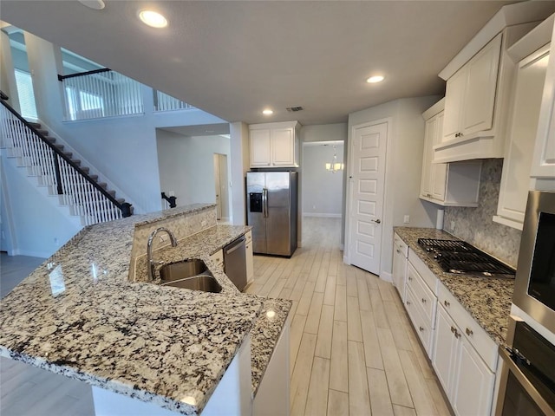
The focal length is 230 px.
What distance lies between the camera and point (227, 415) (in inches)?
23.1

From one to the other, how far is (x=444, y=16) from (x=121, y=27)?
2113 millimetres

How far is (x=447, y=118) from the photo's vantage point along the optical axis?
2105 mm

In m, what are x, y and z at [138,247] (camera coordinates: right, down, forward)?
(-1.17, 0.33, 1.94)

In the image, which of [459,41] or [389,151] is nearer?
[459,41]

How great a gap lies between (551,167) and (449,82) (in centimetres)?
165

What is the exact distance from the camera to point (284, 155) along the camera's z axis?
4.44 meters

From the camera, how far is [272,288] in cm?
332

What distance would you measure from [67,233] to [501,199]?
6388 millimetres

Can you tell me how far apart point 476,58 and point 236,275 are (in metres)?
2.98

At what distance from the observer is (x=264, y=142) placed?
454 centimetres

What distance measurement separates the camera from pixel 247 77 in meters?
2.38

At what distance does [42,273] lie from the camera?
43.6 inches

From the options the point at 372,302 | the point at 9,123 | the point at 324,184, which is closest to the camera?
the point at 372,302

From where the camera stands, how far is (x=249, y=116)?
3947 millimetres

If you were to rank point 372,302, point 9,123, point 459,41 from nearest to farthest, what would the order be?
point 459,41 → point 372,302 → point 9,123

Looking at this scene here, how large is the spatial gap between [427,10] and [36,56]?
7.80m

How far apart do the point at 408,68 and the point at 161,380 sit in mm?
2811

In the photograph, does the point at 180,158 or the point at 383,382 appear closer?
the point at 383,382

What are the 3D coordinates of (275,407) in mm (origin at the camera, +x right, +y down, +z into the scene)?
(-10, 917, 1062)

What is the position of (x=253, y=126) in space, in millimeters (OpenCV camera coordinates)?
(-469, -1595, 4555)

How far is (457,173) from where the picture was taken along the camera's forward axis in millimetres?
2256
